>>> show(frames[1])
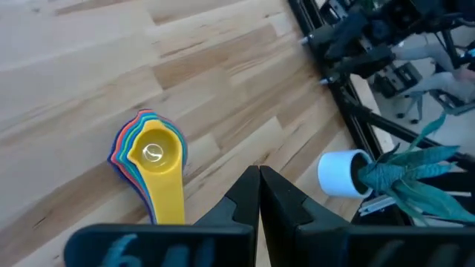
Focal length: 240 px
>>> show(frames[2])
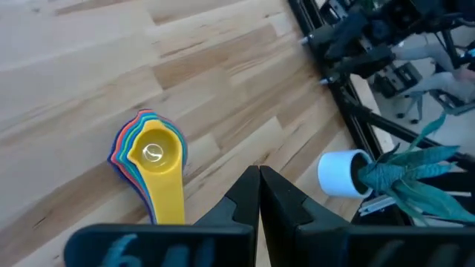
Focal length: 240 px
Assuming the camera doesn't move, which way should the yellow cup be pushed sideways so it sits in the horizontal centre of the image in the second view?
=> right
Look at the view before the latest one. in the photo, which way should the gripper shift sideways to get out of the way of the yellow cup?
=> right
